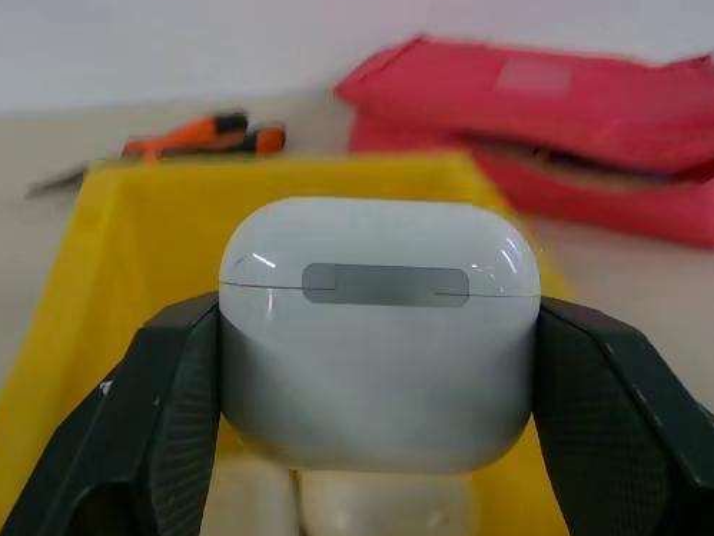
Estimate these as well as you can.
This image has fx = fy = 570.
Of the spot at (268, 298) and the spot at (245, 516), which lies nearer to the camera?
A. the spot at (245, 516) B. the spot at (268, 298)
B.
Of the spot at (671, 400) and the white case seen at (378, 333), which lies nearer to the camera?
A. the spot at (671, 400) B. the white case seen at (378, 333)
A.
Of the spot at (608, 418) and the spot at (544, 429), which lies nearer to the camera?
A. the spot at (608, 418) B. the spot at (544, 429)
A.
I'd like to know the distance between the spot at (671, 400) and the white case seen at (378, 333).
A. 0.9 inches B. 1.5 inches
B.
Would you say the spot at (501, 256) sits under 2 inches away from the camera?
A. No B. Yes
A.
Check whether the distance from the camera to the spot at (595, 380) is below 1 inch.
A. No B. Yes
A.
